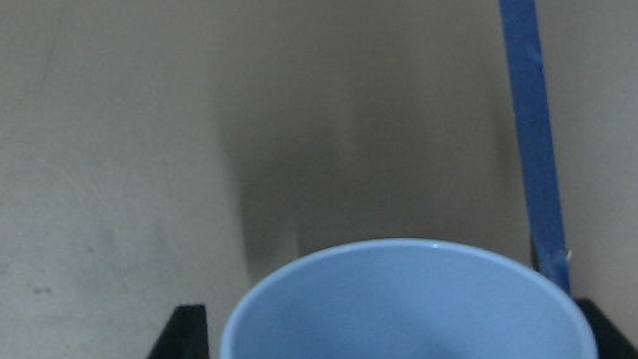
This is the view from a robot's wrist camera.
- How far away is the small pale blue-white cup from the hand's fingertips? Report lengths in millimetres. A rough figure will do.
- I'd put it at 5 mm.
